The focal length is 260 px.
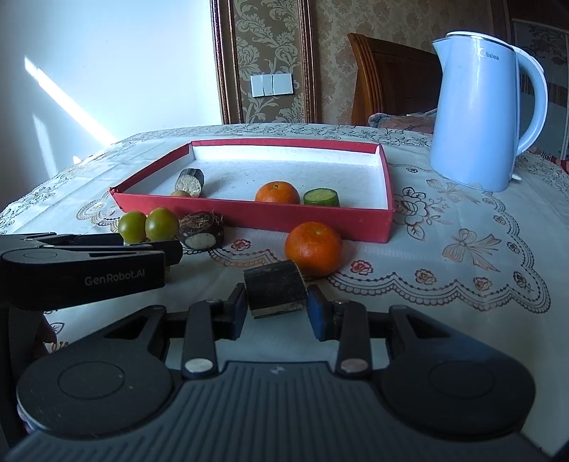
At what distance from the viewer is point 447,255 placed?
19.4 centimetres

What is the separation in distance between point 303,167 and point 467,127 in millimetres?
253

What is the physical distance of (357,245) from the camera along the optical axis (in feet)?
0.722

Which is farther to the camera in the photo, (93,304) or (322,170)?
(322,170)

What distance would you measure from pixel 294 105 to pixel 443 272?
1009 mm

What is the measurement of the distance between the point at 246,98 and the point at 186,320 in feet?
3.311

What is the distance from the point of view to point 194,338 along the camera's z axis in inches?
2.69

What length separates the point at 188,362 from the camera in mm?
57

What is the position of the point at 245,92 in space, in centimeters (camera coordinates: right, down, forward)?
(-12.1, -51.1, 92.8)

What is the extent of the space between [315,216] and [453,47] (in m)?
0.332

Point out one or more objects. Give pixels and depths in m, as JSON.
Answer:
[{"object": "dark cut cane stub", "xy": [276, 292], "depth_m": 0.134}]

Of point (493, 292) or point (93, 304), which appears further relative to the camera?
point (93, 304)

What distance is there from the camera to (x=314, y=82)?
1014 millimetres

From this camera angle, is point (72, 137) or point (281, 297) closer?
point (281, 297)

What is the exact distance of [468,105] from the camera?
270 millimetres

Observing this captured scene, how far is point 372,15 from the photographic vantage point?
0.977 metres

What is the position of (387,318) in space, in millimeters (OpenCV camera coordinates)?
(39, 33, 83)

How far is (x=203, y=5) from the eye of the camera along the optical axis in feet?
2.326
